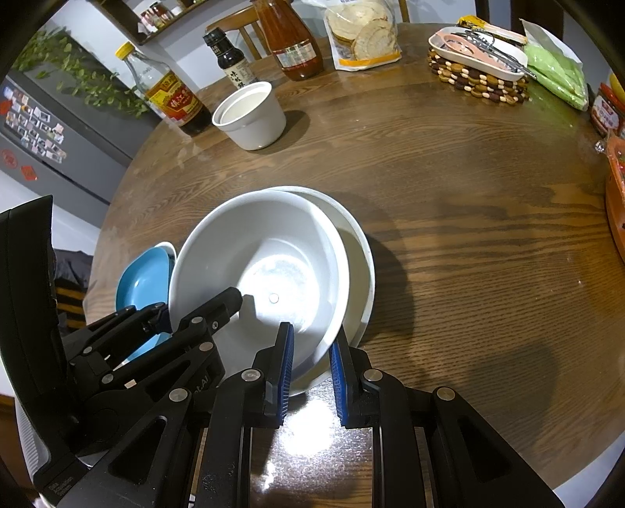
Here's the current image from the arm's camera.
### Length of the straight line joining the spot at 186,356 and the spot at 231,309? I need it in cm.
6.3 cm

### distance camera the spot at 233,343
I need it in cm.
16.0 cm

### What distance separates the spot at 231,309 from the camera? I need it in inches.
6.0 in

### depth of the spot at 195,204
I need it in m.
0.291 m

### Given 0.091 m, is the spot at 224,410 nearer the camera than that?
yes

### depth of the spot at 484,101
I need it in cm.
19.2 cm

